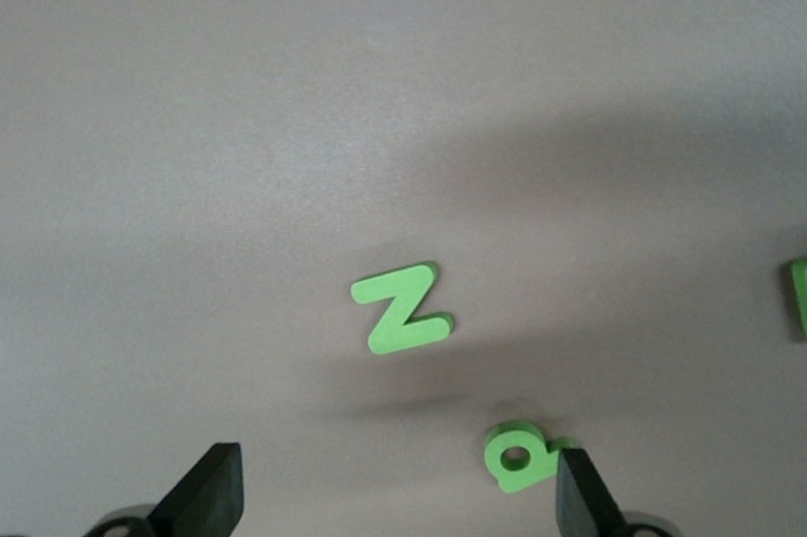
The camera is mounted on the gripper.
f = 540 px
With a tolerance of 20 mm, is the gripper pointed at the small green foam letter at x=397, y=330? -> nope
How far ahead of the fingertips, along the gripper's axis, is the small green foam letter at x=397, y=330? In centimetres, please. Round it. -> 4
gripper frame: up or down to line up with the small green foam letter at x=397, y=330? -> up
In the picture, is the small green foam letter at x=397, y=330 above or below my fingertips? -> above
